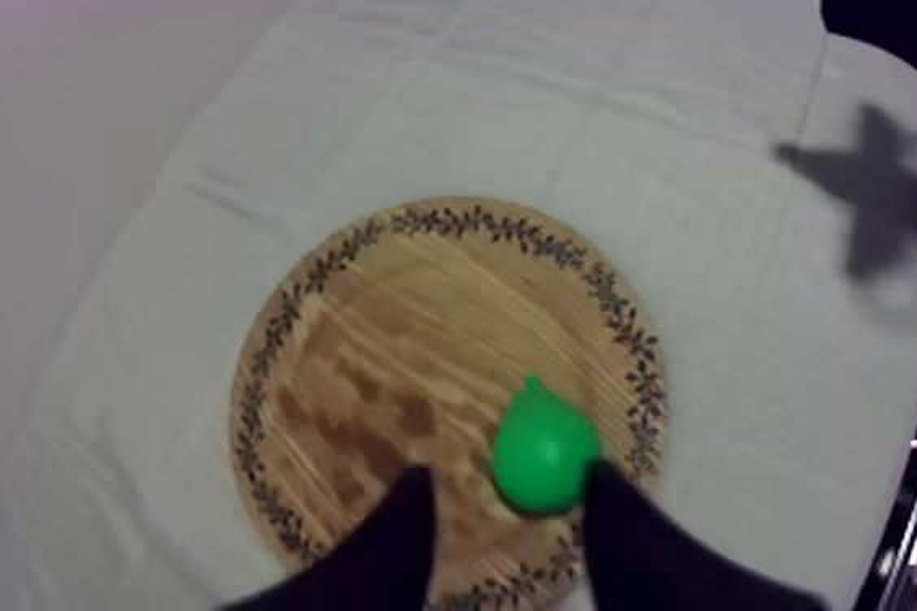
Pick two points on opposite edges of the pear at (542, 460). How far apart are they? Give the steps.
True size ≈ 8.2 cm
Edges: (520, 513), (567, 401)
Apparent size = √((567 − 520)² + (513 − 401)²) = 121 px
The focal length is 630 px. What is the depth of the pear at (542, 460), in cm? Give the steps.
Distance from the camera = focal length × true size / apparent size = 630 × 8.2 / 121 = 42.7 cm
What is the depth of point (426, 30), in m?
0.59
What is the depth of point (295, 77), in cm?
61.4
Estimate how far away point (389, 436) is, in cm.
45.4
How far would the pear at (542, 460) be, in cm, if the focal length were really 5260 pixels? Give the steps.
Distance from the camera = focal length × true size / apparent size = 5260 × 8.2 / 121 = 356.5 cm
